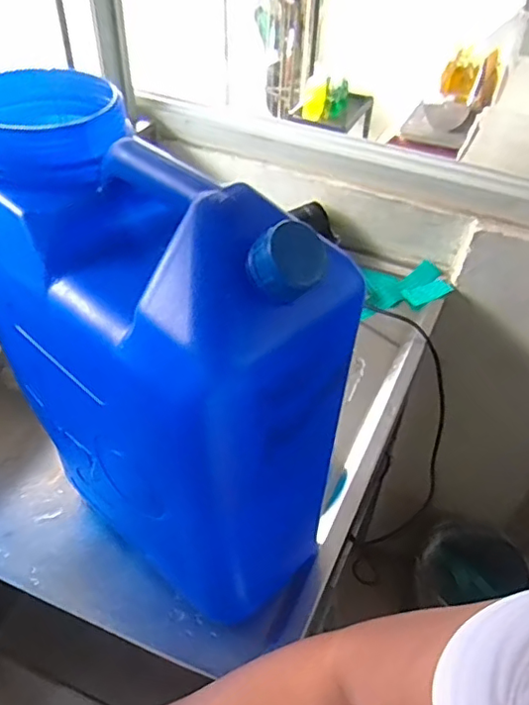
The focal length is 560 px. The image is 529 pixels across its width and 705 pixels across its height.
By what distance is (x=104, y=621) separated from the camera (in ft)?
1.804

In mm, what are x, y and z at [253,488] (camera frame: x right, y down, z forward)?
(-9, 105, 416)

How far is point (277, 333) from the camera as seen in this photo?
1.101ft

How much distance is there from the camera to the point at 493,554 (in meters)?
1.290

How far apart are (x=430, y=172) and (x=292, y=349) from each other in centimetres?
74.6

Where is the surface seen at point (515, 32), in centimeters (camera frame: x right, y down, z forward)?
(62.7, -77.7, 154.0)

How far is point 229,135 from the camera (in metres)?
1.116

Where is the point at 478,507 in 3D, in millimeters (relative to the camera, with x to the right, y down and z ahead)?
(518, 377, 1302)

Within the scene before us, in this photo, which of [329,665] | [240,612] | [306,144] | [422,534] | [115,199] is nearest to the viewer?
[329,665]

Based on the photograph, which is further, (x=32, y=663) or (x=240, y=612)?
(x=32, y=663)

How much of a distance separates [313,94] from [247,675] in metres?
2.658

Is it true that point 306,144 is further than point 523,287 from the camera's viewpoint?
Yes

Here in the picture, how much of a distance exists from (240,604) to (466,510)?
0.946m

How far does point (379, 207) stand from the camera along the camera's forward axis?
1024mm

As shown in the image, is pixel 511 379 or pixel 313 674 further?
pixel 511 379

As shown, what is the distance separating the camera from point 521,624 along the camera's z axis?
0.232 meters

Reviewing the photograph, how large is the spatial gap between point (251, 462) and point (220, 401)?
2.75 inches

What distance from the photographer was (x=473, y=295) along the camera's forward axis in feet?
3.322

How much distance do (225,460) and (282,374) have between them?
0.074 metres

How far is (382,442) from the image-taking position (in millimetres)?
732

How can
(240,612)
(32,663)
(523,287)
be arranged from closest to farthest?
(240,612), (32,663), (523,287)

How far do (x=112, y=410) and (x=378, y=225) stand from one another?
0.764 m

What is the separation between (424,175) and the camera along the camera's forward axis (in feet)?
3.220
